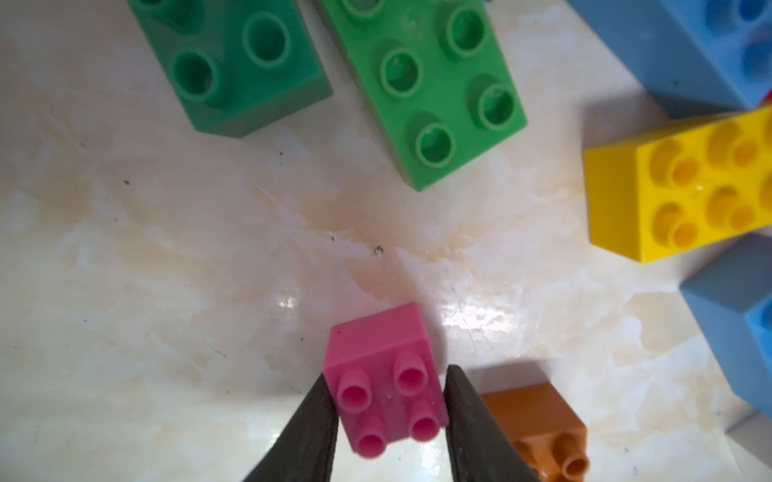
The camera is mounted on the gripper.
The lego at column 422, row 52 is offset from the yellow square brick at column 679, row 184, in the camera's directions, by 0.068 m to the left, 0.024 m up and 0.013 m back.
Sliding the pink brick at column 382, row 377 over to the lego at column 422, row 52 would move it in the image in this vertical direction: up.
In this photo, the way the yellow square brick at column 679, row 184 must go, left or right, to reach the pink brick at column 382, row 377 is left.
